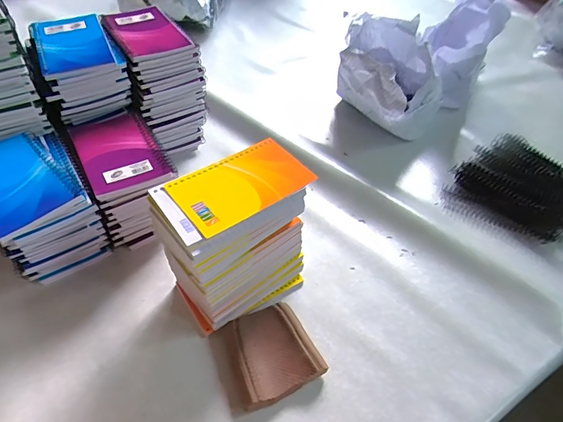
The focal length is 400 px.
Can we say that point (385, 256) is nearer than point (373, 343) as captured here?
No

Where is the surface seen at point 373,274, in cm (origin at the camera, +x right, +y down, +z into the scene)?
(11.5, 7.9, 49.3)

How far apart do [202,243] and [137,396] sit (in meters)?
0.176

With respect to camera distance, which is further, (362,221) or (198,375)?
(362,221)

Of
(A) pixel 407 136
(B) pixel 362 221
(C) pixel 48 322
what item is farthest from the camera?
(A) pixel 407 136

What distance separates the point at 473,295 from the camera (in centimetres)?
47.5

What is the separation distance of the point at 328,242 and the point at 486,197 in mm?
249

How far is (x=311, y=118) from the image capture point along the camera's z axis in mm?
763

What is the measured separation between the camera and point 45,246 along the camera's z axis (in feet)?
1.381

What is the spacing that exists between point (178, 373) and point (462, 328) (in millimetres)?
313

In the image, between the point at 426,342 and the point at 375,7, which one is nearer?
the point at 426,342

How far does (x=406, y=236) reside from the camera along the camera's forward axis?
530mm

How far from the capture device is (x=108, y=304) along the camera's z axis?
0.450 metres

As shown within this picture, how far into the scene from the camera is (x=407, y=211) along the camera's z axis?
0.555m

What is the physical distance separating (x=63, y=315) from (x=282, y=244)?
0.824 ft

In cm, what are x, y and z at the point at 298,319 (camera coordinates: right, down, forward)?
(1.8, 12.0, 43.6)

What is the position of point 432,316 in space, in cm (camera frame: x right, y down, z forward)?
(17.4, 12.1, 45.6)

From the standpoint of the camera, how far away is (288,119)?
0.801m

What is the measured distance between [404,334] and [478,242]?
0.581 ft

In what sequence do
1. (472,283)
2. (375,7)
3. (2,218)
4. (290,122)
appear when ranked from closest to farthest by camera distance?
(2,218)
(472,283)
(290,122)
(375,7)

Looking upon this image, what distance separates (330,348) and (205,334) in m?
0.136

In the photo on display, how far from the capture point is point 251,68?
86.1 cm

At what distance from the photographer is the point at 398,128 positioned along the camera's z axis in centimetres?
64.3
